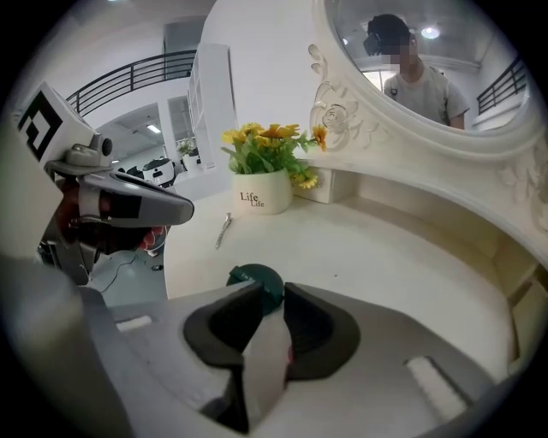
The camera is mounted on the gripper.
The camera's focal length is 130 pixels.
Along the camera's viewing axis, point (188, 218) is 4.7 in out.
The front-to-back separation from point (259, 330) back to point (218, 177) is 37.6 in.
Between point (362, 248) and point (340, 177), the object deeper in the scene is point (340, 177).
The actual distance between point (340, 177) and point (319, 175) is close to 1.8 in.
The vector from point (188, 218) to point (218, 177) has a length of 41.8 in.
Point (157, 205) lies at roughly 3.4 in from the camera.
